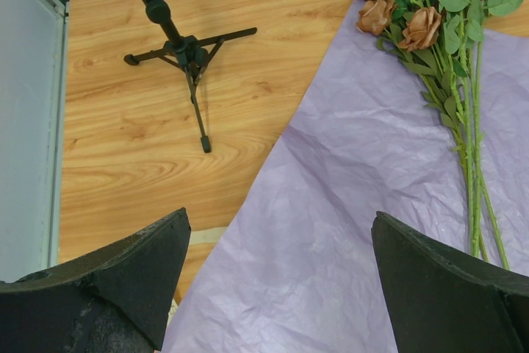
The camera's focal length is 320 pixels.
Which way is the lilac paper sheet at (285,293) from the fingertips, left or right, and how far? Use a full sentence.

Centering the tool tip on the lilac paper sheet at (285,293) calls for a sideways translation of 0.3 centimeters right.

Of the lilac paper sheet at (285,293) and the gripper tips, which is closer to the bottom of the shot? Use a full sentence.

The lilac paper sheet at (285,293) is nearer the bottom of the shot than the gripper tips.

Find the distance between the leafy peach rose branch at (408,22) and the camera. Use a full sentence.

The z-distance from the camera to the leafy peach rose branch at (408,22) is 37.1 centimeters.

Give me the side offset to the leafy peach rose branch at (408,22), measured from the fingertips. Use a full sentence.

The arm's lateral step to align the jaws with the leafy peach rose branch at (408,22) is 14.8 centimeters right.

